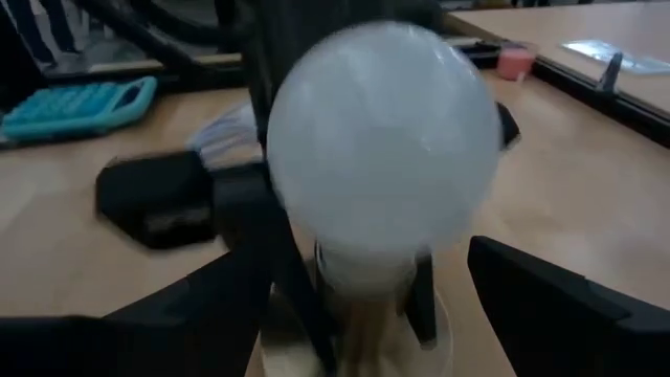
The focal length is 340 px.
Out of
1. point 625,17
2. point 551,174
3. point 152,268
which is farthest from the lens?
point 625,17

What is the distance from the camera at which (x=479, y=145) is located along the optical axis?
81 millimetres

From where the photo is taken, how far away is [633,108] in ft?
1.217

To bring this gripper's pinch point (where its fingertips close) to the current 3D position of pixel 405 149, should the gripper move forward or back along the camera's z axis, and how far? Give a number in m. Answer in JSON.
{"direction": "back", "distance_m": 0.031}

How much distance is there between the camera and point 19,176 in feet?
1.065

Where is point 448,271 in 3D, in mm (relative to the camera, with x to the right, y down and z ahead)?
(73, 53, 222)

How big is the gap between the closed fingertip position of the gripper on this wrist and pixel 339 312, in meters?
0.043

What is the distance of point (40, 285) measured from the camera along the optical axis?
0.725 feet

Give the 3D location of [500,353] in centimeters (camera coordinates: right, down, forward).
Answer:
(8.6, 8.5, 17.7)

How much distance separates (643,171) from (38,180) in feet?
1.834

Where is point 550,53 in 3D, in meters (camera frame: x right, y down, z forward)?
(0.368, -0.235, 0.582)

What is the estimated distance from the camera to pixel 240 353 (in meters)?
0.082

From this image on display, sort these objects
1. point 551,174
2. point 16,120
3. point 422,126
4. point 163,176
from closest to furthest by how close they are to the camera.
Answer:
point 422,126 < point 163,176 < point 551,174 < point 16,120

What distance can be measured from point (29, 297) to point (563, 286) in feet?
0.930

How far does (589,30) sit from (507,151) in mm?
586

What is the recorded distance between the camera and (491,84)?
0.479m

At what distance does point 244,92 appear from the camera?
480mm

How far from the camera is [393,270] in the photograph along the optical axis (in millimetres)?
112

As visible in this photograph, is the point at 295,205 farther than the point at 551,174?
No

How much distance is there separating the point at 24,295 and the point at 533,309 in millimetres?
282

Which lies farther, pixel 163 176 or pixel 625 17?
pixel 625 17

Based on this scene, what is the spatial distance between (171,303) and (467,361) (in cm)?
16.3

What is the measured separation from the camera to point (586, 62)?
0.540 meters

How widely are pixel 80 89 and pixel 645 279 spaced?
59.9 cm

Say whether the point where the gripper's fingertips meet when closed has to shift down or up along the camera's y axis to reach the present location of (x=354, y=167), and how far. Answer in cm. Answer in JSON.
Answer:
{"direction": "up", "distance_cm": 2.4}

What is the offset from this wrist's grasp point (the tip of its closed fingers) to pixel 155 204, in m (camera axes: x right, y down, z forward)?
(-0.080, -0.013, 0.021)

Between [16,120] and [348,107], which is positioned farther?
[16,120]
